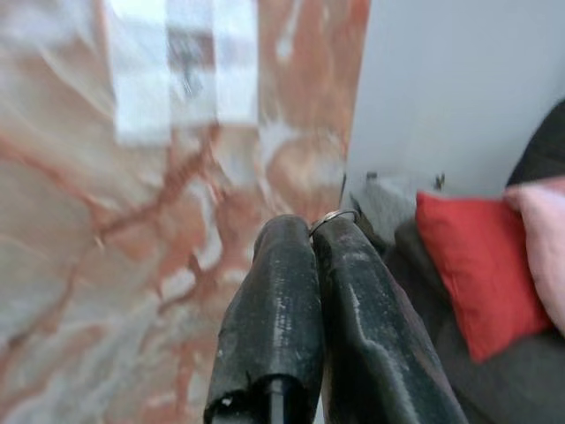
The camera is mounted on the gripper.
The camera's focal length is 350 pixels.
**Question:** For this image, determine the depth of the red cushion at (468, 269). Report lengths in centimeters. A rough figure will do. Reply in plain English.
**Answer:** From where the picture was taken, the red cushion at (468, 269) is about 80 cm away.

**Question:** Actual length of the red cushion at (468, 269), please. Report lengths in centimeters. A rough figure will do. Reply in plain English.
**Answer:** The length of the red cushion at (468, 269) is about 35 cm.

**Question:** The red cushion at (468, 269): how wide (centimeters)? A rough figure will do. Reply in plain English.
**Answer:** Edge to edge, the red cushion at (468, 269) spans 19 cm.

